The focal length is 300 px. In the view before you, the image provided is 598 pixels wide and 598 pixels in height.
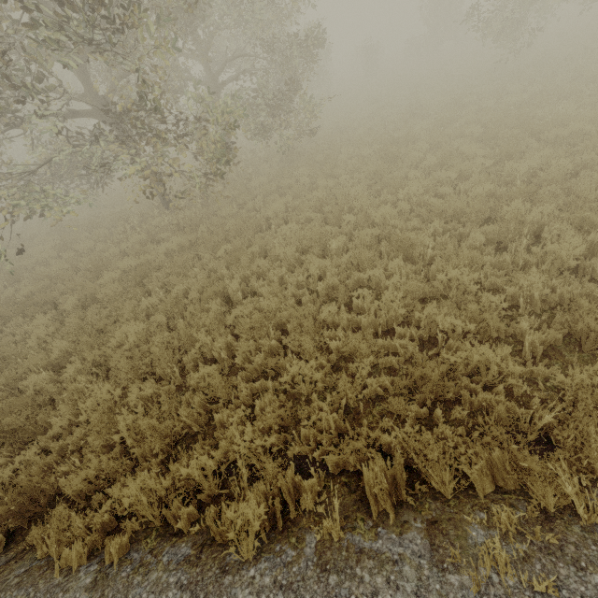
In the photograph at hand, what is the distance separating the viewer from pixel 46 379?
19.9 feet

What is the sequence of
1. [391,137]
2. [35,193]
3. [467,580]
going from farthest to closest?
1. [391,137]
2. [35,193]
3. [467,580]

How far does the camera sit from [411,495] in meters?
3.24

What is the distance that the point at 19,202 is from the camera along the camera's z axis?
797 centimetres

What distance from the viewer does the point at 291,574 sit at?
8.93 feet

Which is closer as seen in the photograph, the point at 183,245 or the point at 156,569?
the point at 156,569

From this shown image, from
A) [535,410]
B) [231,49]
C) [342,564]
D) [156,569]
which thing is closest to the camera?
[342,564]

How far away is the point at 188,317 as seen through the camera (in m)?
6.52

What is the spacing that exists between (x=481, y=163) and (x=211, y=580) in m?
10.7

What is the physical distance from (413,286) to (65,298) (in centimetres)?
990

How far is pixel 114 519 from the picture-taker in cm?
384

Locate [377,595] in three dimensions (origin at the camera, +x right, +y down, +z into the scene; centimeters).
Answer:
(64, 241, 243)

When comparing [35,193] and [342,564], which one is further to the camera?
[35,193]

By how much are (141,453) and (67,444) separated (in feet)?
5.75

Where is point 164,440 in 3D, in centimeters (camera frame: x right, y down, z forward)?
(-202, 214, 452)

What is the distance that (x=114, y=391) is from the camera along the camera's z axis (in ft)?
16.4

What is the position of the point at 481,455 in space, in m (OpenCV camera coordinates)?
(1.94, 1.66, 3.18)

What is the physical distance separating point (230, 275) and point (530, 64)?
703 inches

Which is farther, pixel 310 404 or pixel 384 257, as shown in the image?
pixel 384 257

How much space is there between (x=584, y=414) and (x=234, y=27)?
50.4 feet

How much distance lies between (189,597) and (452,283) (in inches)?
206

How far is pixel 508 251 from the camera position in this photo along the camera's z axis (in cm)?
556

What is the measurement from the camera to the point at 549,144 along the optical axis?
8.16 meters
